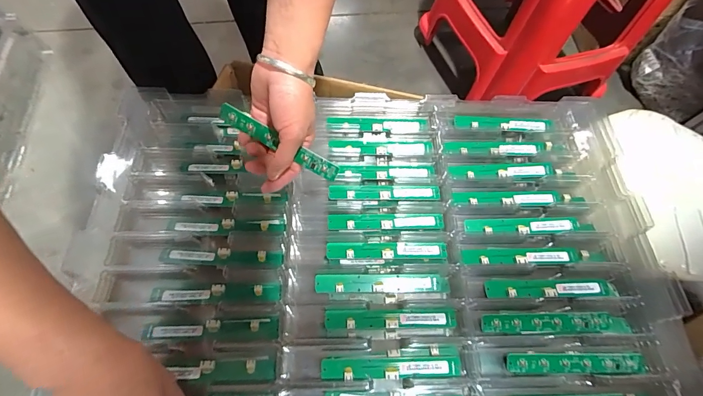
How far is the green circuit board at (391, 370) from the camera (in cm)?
35.6
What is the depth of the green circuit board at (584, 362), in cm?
36.5
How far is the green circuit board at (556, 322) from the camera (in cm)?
38.1
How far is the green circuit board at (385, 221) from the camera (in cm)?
42.7
